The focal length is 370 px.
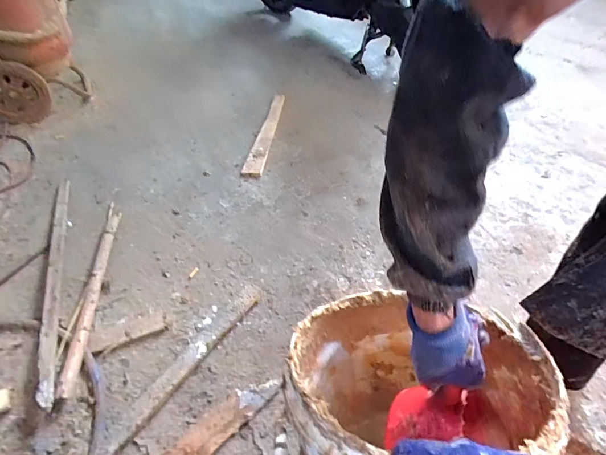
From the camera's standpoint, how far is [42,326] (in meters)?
0.821

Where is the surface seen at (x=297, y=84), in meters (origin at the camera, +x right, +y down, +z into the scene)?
(-0.025, -0.650, 1.667)

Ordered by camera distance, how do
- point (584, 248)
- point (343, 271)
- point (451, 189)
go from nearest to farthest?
point (451, 189)
point (584, 248)
point (343, 271)

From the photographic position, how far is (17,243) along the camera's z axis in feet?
3.541

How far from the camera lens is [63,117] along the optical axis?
4.993ft

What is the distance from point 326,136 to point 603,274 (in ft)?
3.292

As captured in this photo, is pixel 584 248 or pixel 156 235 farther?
pixel 156 235

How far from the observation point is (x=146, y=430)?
2.423 ft

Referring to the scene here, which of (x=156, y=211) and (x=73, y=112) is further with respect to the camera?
(x=73, y=112)

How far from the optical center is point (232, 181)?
4.013ft

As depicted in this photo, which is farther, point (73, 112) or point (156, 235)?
point (73, 112)

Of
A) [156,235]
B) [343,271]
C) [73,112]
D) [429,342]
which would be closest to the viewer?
[429,342]

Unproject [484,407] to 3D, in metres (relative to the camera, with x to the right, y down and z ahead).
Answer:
(0.266, 0.263, 0.536)

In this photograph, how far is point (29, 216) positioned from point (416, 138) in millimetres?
1284

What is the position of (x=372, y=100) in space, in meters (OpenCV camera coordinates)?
(0.282, -0.512, 1.484)

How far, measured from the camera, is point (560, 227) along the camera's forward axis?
1054 mm

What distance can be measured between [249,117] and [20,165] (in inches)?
32.72

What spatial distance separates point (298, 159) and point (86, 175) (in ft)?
2.408

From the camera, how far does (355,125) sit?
138.4 cm

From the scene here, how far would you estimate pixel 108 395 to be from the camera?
775mm

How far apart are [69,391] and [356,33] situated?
1730mm

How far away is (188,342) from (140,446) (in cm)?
21.7

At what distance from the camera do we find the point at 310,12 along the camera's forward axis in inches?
68.26
